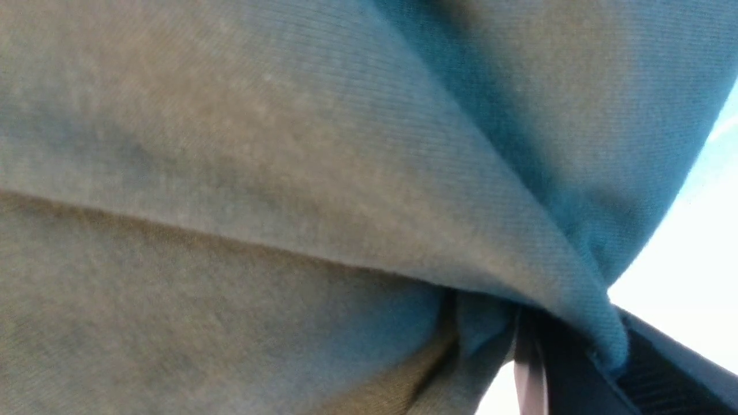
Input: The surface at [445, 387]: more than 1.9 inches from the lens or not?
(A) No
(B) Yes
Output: B
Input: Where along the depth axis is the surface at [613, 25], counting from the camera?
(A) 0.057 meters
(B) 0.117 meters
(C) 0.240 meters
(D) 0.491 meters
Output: B
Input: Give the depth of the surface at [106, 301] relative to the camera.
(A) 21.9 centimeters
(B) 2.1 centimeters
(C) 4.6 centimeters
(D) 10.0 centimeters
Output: D
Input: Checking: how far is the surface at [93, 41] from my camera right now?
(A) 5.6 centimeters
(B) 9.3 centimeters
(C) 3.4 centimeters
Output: B
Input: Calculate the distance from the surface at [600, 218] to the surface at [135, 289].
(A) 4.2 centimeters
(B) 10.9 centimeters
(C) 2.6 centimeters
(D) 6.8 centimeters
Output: B
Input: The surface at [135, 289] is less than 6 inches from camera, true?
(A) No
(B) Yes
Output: B
